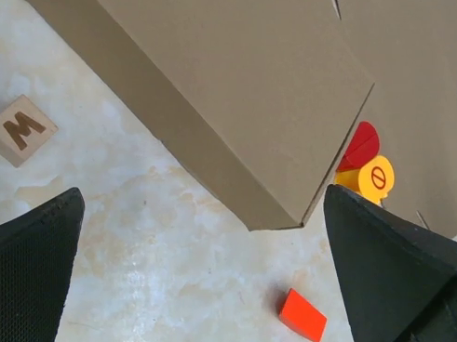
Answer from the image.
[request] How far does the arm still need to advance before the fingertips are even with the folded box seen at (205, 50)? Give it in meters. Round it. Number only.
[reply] 0.15
